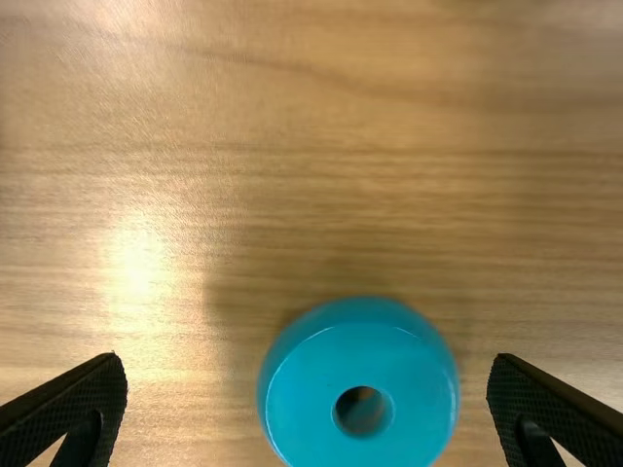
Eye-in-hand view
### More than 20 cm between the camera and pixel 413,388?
No

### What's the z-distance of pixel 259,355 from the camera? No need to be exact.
Approx. 13 cm

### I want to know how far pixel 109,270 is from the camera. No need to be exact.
Approx. 13 cm

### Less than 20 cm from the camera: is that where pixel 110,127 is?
Yes

